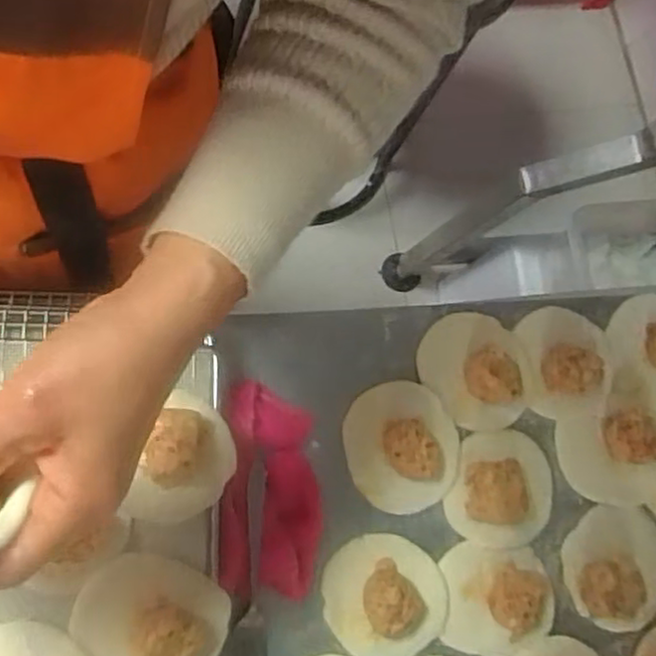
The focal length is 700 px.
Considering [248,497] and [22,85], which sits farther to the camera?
[248,497]

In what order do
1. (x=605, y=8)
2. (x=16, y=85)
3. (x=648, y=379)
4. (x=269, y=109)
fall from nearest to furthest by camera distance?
1. (x=16, y=85)
2. (x=269, y=109)
3. (x=648, y=379)
4. (x=605, y=8)

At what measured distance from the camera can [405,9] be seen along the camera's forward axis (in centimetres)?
30.9

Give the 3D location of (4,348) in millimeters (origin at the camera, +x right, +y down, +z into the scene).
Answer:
(-213, 14, 430)

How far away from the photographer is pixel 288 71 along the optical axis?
296 mm

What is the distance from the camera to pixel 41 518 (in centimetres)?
24.1

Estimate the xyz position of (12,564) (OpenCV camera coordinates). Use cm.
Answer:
(-11.4, 8.5, 23.8)

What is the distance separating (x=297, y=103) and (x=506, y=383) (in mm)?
326

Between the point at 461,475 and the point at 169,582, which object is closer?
the point at 169,582

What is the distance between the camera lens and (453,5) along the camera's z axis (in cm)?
31.6

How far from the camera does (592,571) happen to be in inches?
21.78

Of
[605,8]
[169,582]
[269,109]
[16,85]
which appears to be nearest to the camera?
[16,85]

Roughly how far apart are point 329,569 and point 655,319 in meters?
0.332

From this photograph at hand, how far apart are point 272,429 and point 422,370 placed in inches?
5.19

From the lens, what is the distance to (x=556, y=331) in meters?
0.598

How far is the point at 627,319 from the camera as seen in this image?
2.047ft

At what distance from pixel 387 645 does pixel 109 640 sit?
0.669 ft

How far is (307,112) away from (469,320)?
1.049ft

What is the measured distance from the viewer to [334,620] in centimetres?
51.5

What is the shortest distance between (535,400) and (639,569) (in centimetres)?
13.7

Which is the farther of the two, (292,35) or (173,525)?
(173,525)

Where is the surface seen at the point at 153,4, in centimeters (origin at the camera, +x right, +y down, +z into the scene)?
(-6.1, -11.2, 23.0)

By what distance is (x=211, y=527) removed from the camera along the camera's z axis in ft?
1.465
